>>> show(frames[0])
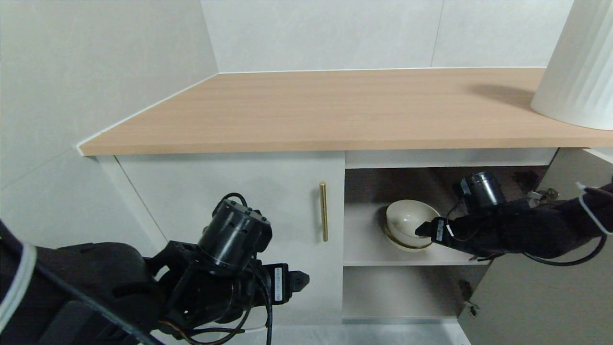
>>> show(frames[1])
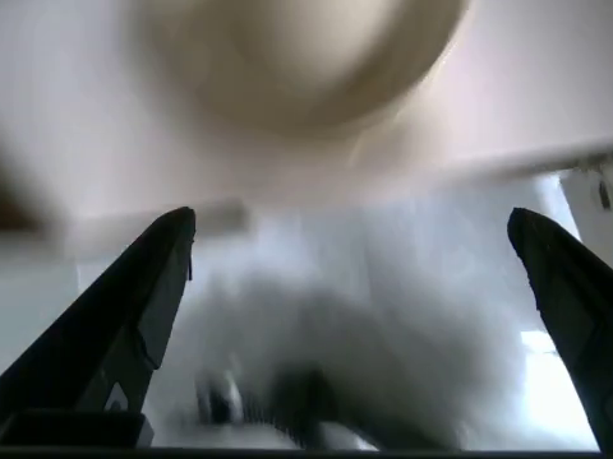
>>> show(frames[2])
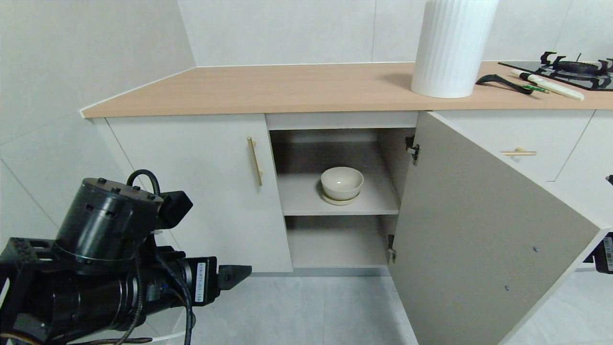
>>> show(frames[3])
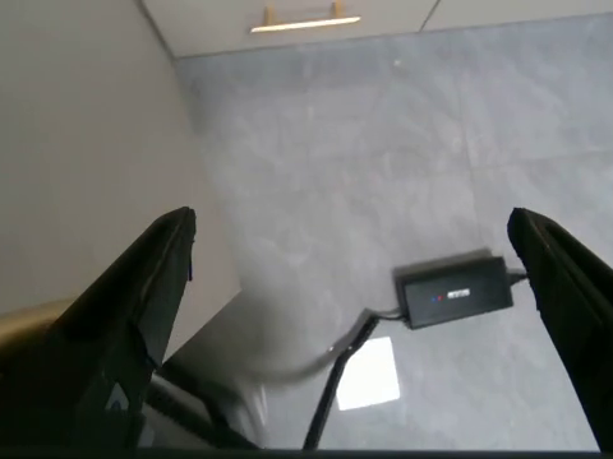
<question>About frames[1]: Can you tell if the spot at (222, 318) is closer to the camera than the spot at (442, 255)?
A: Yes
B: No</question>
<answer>B</answer>
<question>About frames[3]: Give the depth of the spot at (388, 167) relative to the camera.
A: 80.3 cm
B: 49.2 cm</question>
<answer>A</answer>
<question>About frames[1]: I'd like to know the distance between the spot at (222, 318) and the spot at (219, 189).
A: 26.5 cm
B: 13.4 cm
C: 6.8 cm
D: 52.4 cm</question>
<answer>D</answer>
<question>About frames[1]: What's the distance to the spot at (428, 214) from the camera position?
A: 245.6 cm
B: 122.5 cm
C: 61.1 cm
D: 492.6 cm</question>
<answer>C</answer>
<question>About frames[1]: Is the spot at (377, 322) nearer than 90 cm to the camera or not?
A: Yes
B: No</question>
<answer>A</answer>
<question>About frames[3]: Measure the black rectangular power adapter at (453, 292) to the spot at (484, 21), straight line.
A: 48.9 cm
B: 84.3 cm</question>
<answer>A</answer>
